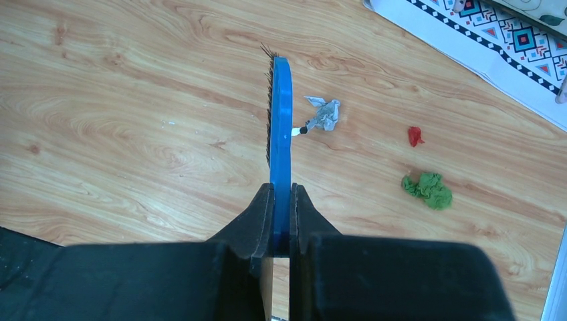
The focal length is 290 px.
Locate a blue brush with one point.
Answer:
[281, 121]

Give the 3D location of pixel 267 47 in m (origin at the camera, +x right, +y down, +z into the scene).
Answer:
(-0.019, -0.162, 0.415)

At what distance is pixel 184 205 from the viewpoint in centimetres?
40.2

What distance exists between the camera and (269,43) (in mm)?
415

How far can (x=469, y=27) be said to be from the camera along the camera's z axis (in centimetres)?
41.5

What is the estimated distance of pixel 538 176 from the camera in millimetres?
409

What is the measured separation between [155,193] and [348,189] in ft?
0.89

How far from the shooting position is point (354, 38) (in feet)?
1.37

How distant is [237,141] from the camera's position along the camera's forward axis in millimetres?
407

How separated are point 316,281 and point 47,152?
502mm

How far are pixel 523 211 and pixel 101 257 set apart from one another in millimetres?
528

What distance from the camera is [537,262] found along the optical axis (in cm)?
40.2

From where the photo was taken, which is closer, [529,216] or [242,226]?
[242,226]

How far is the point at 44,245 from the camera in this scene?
1.296 feet

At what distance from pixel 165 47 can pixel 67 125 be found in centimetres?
18.0

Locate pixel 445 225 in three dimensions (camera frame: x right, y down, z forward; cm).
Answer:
(23.4, 9.4, 40.4)

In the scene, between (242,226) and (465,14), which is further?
(465,14)
